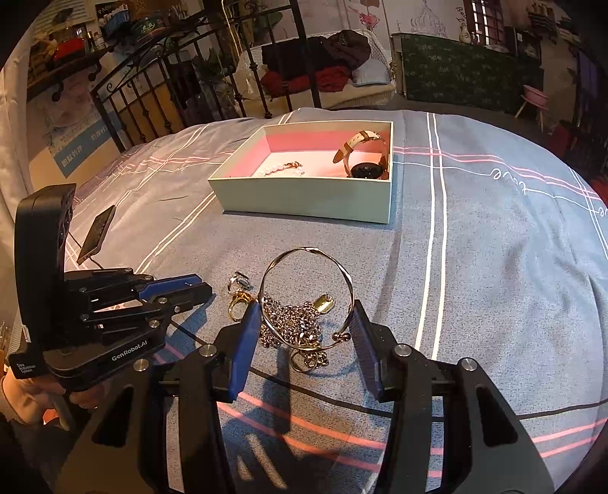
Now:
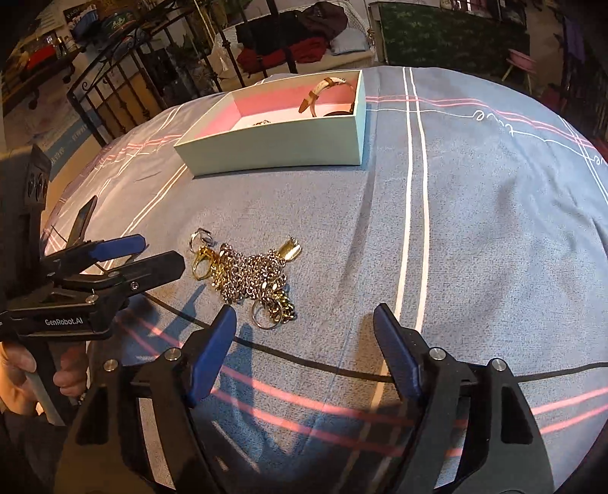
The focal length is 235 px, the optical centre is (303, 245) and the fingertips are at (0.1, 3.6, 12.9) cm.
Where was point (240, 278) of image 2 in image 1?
[279, 326]
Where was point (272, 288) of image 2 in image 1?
[309, 337]
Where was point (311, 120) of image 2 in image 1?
[349, 180]
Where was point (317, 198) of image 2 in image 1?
[349, 255]
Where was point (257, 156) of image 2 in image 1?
[292, 204]
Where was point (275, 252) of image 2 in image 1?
[310, 304]
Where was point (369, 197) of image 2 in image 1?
[395, 259]
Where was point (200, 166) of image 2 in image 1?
[232, 203]
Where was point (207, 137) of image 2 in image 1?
[244, 178]
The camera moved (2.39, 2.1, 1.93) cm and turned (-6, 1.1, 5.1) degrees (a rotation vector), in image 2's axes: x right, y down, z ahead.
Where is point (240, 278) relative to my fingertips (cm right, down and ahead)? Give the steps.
Same point in image 1: (279, 326)
Lens distortion: small
Without the rotation = (279, 326) rotated by (6, -1.1, -5.1) degrees = (281, 301)
Disparity in x = 281 - 240 = 41 px
Pixels from centre = 281 - 303 = -22 px
Depth = (focal length * move right - pixels from centre * move ahead) / disparity = (235 * 2.39 - (-22) * 1.93) / 41 = (561.65 - (-42.46)) / 41 = 604.11 / 41 = 14.7 cm
Right of the camera = (x - centre x) * depth / focal length = (240 - 303) * 14.7 / 235 = -3.9 cm
Down from the camera = (y - centre y) * depth / focal length = (278 - 245) * 14.7 / 235 = 2.1 cm
From the fingertips = (right, down, depth) - fingertips = (-3.9, 2.1, 14.7) - (0.1, 3.6, 12.9) = (-4.0, -1.5, 1.8) cm
Between the fingers? no
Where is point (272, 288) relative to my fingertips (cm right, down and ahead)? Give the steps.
Same point in image 1: (309, 337)
Lens distortion: small
Without the rotation = (309, 337) rotated by (6, -1.1, -5.1) degrees = (311, 309)
Disparity in x = 311 - 272 = 39 px
Pixels from centre = 311 - 303 = 8 px
Depth = (focal length * move right - pixels from centre * move ahead) / disparity = (235 * 2.39 - 8 * 1.93) / 39 = (561.65 - 15.44) / 39 = 546.21 / 39 = 14.0 cm
Right of the camera = (x - centre x) * depth / focal length = (272 - 303) * 14.0 / 235 = -1.8 cm
Down from the camera = (y - centre y) * depth / focal length = (288 - 245) * 14.0 / 235 = 2.6 cm
From the fingertips = (right, down, depth) - fingertips = (-1.8, 2.6, 14.0) - (0.1, 3.6, 12.9) = (-1.9, -1.0, 1.1) cm
Between the fingers? maybe
